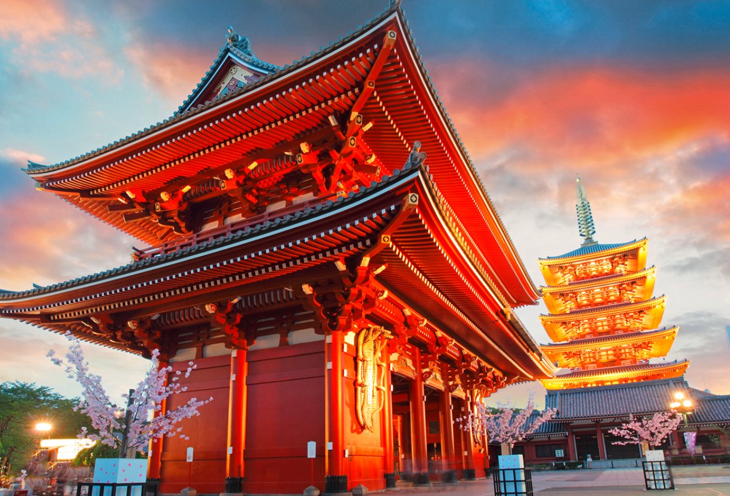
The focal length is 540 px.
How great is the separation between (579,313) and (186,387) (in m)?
46.5

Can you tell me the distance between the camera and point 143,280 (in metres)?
15.9

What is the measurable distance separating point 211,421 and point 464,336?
11728mm

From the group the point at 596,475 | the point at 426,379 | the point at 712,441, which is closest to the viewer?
the point at 426,379

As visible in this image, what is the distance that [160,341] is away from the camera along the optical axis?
19.0 metres

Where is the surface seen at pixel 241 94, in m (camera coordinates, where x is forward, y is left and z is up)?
(16.08, 3.69, 4.60)

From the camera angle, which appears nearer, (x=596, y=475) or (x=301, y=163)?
(x=301, y=163)

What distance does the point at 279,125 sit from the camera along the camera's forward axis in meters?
16.8

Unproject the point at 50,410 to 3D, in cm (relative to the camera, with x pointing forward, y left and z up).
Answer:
(5626, 3272, -1689)

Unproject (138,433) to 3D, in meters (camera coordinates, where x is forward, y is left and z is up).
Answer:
(9.21, 3.83, -3.14)

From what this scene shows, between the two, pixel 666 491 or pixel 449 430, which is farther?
pixel 449 430

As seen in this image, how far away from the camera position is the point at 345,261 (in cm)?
1467

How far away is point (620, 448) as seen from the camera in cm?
4983

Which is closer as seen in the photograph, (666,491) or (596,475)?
(666,491)

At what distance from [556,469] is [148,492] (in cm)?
4337

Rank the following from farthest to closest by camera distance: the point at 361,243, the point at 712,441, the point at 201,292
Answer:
the point at 712,441, the point at 201,292, the point at 361,243

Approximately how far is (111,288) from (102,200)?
585 cm

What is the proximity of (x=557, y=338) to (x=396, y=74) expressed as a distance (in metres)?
50.4

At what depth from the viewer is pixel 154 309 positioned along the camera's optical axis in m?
17.9

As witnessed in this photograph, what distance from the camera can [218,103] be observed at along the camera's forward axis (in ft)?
54.1

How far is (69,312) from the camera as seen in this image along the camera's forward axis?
18196mm

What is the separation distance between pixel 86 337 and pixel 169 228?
4996 millimetres

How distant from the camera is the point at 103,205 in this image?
21.3 m
